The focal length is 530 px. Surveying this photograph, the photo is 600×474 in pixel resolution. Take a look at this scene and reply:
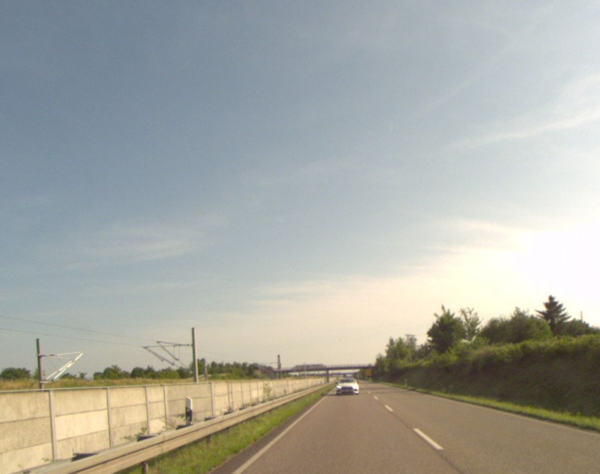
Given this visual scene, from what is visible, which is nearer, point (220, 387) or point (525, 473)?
point (525, 473)

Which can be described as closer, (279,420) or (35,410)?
(279,420)

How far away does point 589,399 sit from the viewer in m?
18.6

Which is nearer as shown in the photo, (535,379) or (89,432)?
(89,432)

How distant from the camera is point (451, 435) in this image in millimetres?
13088

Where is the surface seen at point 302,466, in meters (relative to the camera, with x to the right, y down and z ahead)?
(0.05, 4.19, 9.09)

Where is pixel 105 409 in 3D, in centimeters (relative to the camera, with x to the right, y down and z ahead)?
(-938, 827, 2506)

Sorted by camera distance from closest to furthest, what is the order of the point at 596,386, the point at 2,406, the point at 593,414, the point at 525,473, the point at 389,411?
the point at 525,473
the point at 593,414
the point at 2,406
the point at 596,386
the point at 389,411

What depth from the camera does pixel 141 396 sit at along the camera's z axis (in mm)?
29365

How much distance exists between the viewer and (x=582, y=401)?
62.1 ft

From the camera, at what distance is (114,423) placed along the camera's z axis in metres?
25.7

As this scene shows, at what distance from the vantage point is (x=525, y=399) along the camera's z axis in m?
24.1

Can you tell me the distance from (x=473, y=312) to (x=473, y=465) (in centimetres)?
4242

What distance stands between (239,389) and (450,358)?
74.6ft

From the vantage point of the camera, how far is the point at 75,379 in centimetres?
7516

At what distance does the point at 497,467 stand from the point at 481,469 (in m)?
0.28

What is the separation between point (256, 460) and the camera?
33.0 feet

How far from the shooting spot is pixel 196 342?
41659mm

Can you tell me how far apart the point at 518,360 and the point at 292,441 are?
24.1m

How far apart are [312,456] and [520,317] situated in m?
69.2

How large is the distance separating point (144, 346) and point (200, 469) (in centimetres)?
3456

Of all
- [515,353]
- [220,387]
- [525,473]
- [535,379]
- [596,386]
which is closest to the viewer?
[525,473]

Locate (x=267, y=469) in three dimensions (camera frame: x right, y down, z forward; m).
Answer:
(-0.61, 4.17, 8.96)
